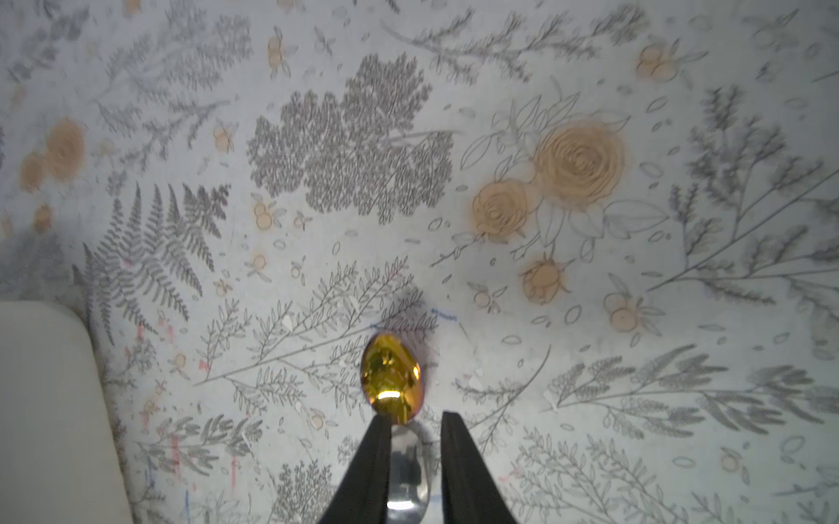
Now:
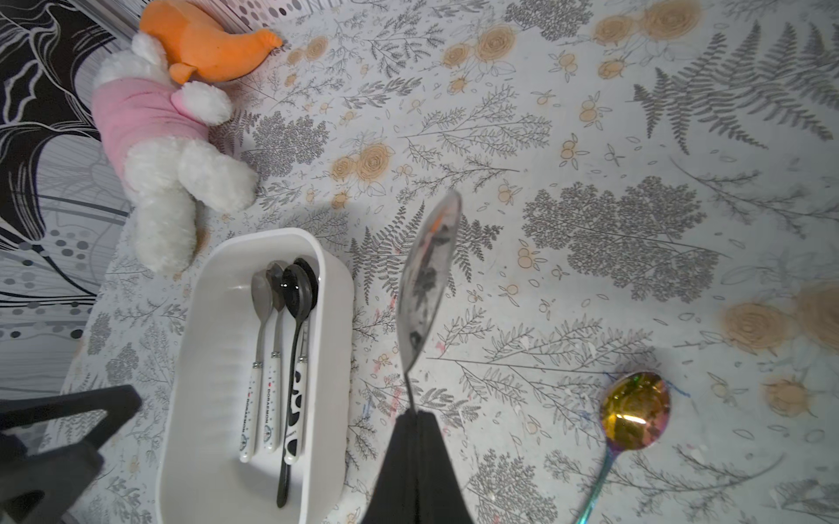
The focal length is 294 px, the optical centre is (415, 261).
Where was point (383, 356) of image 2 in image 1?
[148, 403]
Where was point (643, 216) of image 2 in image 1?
[370, 113]
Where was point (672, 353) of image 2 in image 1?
[430, 275]
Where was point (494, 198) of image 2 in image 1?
[213, 148]
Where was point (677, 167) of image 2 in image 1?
[392, 33]
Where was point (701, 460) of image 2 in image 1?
[480, 387]
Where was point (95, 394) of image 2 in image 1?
out of view
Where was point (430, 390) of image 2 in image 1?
[207, 423]
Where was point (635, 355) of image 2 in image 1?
[397, 292]
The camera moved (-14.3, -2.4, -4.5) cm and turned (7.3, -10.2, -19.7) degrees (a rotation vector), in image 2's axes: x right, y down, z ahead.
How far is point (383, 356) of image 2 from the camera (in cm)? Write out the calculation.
Same point in image 1: (148, 403)
Lens distortion: small, but non-square pixels can throw off triangulation
Depth: about 27.0 cm
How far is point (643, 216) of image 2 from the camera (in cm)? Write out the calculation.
Same point in image 1: (370, 113)
Lens distortion: small, but non-square pixels can throw off triangulation
Depth: about 22.1 cm
